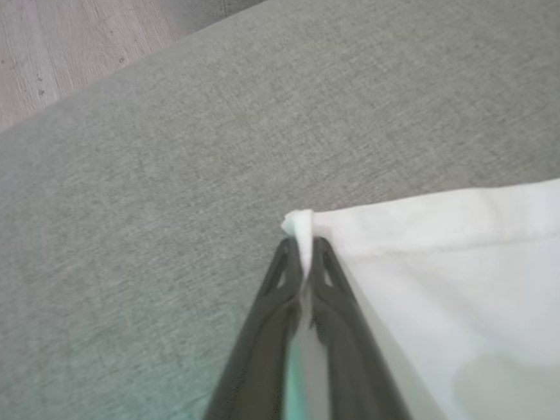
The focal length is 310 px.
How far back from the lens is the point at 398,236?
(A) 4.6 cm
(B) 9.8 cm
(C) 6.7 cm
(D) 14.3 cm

(B) 9.8 cm

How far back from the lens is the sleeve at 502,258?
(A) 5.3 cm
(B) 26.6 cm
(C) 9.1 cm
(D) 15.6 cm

(C) 9.1 cm

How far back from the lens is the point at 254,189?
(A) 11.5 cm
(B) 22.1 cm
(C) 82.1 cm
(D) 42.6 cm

(A) 11.5 cm

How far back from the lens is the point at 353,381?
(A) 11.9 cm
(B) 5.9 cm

(B) 5.9 cm

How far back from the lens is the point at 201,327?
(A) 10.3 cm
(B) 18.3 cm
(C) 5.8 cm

(A) 10.3 cm

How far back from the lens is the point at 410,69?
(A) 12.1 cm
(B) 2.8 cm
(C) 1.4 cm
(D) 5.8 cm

(A) 12.1 cm

